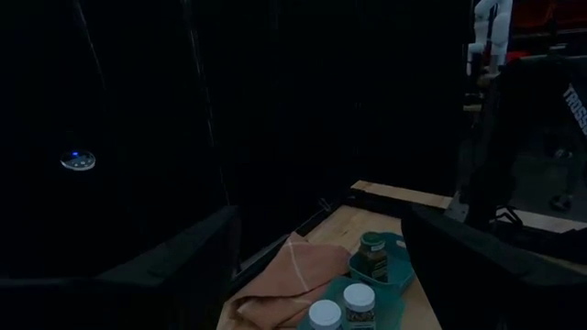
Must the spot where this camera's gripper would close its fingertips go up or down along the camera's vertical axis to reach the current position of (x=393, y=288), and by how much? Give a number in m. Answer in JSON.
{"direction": "down", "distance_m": 0.189}

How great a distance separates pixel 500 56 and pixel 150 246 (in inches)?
106.19

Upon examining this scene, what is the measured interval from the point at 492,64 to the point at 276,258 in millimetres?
2460

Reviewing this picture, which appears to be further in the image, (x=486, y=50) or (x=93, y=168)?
(x=486, y=50)

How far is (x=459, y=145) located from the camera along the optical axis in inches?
53.01

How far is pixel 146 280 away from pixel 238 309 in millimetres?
540

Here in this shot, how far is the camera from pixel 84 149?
3.993 ft

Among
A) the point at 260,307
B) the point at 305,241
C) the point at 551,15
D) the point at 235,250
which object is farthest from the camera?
the point at 551,15

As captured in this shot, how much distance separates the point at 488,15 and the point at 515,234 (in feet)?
7.166

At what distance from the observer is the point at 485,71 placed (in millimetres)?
2339

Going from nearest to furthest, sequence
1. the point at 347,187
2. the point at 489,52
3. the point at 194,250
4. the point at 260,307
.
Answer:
the point at 194,250
the point at 260,307
the point at 347,187
the point at 489,52

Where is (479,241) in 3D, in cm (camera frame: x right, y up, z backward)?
(4.7, -1.9, -7.5)

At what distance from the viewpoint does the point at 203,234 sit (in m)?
0.079

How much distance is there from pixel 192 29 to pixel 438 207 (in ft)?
4.374

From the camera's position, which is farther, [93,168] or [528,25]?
[528,25]

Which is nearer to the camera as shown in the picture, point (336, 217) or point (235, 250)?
point (235, 250)

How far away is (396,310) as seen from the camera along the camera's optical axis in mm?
487

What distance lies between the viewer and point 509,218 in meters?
0.717

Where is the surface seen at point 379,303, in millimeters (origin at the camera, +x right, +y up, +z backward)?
(142, -231, -500)

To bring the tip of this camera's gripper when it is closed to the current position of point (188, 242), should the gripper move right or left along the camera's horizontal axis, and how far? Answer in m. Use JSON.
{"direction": "left", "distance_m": 0.037}

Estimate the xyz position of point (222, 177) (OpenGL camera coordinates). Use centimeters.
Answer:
(-41.8, -5.4, -170.2)

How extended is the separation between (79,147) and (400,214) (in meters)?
1.256

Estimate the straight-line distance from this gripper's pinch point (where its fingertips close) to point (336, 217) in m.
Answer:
0.763

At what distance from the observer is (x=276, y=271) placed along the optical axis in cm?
62.9

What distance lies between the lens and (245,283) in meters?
0.623

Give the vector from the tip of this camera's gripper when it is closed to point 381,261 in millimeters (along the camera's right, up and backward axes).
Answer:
(151, -157, -446)

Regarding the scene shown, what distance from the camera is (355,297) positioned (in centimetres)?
43.1
